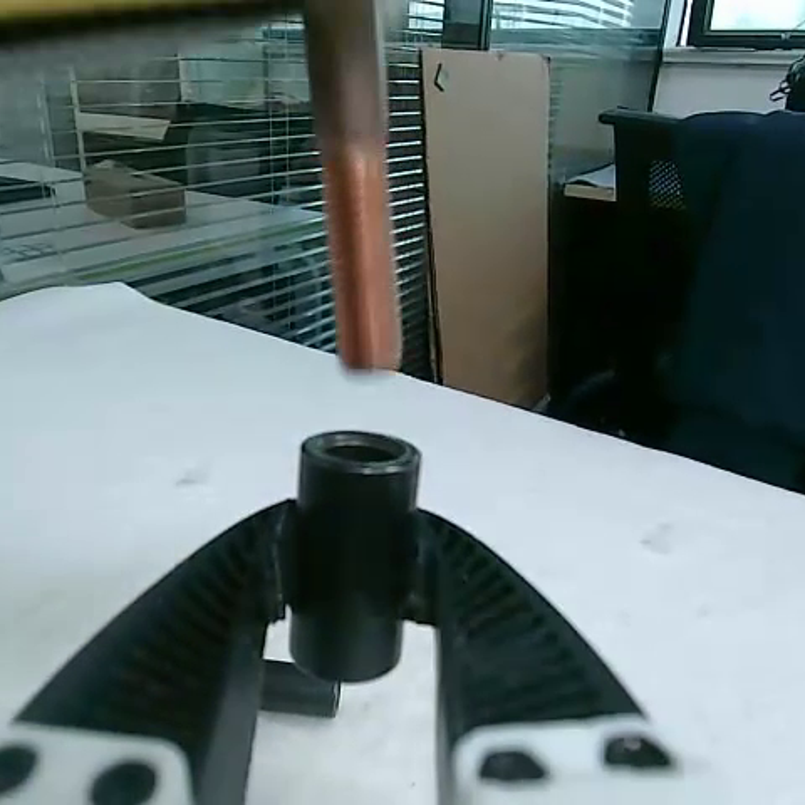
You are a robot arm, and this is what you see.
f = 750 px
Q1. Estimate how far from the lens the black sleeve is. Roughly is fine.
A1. 5 inches

